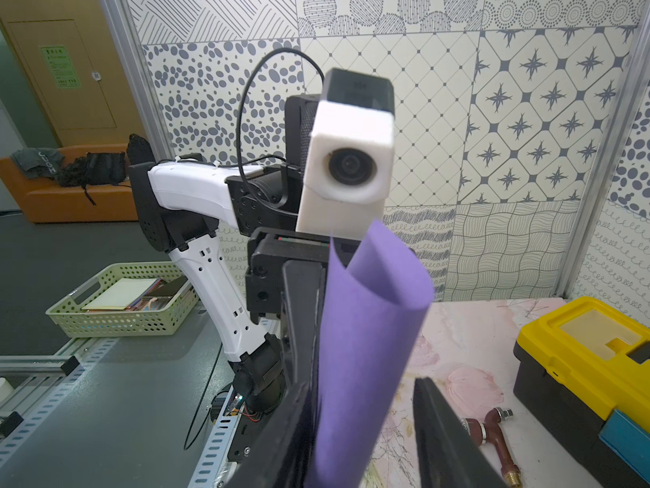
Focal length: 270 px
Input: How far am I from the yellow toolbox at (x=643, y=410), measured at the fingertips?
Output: around 44.9 cm
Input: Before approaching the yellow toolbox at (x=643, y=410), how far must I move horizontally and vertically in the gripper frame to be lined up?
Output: right 34.8 cm; down 23.9 cm
